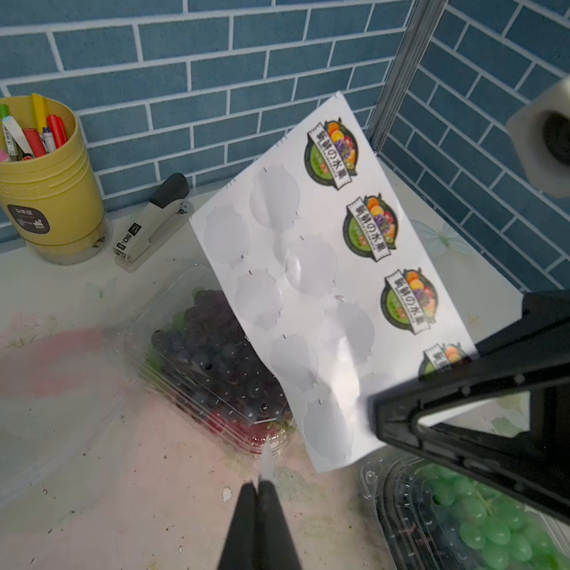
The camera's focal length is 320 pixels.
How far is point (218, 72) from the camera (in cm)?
45.2
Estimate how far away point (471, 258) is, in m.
0.56
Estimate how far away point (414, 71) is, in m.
0.60
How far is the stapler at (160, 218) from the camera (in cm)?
45.1
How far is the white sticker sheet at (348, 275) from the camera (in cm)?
13.5
